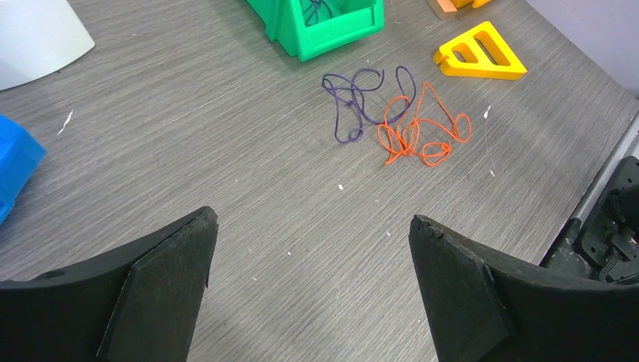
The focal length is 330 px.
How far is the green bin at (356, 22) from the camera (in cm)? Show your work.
True size ~ 12.9 cm
Edges: (266, 30), (380, 30)
Size in pixels = 380 - 266 = 114 px
Distance from the camera = focal length * true size / size in pixels = 330 * 12.9 / 114 = 37.3 cm
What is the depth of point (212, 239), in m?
0.145
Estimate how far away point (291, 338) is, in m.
0.246
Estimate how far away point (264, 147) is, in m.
0.307
